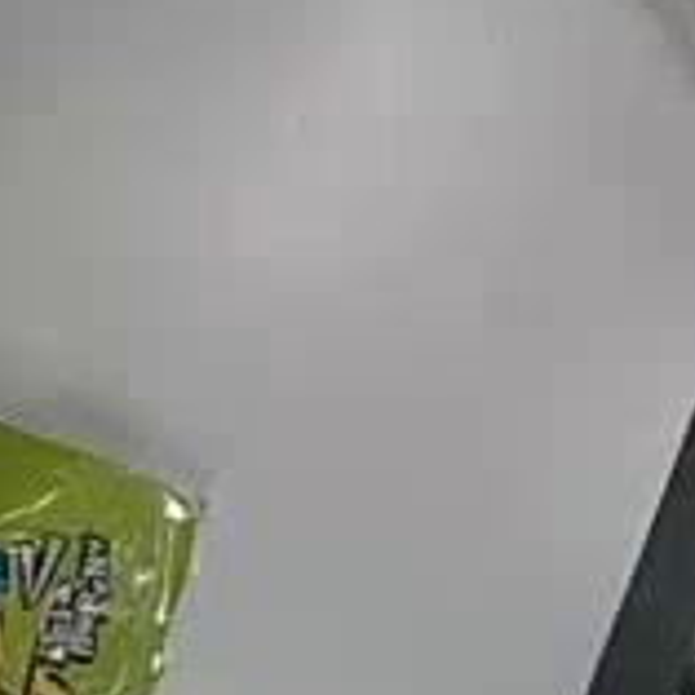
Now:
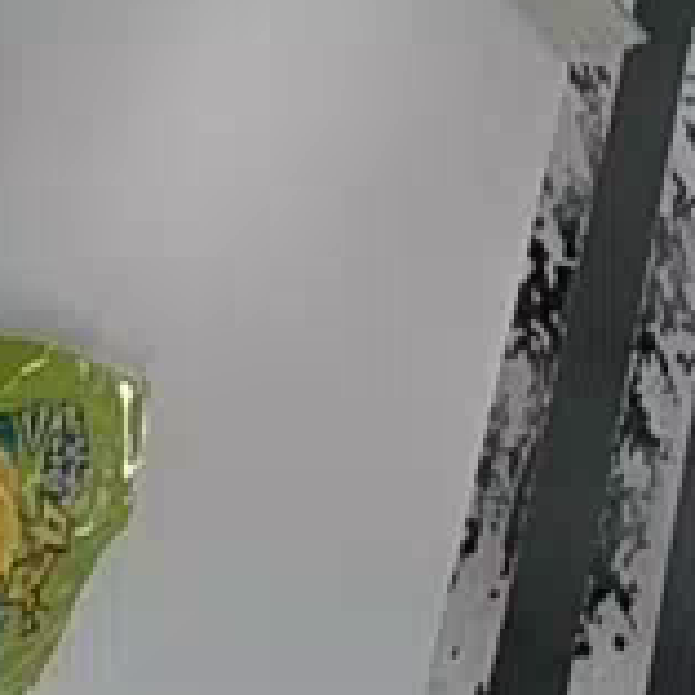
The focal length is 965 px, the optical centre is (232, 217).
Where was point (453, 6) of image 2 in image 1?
[645, 115]
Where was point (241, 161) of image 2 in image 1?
[348, 299]
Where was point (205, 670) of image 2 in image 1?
out of view
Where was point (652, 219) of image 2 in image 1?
out of view
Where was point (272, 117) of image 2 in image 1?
[396, 244]
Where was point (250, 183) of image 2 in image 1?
[355, 328]
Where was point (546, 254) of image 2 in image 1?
hidden
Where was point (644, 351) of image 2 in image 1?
out of view
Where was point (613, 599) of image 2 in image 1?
out of view
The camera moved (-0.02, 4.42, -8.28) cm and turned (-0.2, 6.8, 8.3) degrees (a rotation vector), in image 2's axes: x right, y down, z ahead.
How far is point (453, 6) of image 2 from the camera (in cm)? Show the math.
In image 1: (645, 115)
Lens distortion: small
With the camera's turn undone = (645, 115) rotated by (0.2, -6.8, -8.3) degrees = (498, 68)
Parallax in y = 68 − 6 = 62 px
Pixels from centre = 68 − 217 = -149 px
Depth = (focal length × move down − pixels from centre × move ahead) / parallax = (965 × 4.42 − (-149) × (-8.28)) / 62 = (4265.3 − 1233.72) / 62 = 3031.58 / 62 = 48.9 cm
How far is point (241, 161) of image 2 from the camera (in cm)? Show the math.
In image 1: (348, 299)
Lens distortion: small
With the camera's turn undone = (348, 299) rotated by (0.2, -6.8, -8.3) degrees = (244, 286)
Parallax in y = 286 − 161 = 125 px
Pixels from centre = 286 − 217 = 69 px
Depth = (focal length × move down − pixels from centre × move ahead) / parallax = (965 × 4.42 − 69 × (-8.28)) / 125 = (4265.3 − (-571.32)) / 125 = 4836.62 / 125 = 38.7 cm
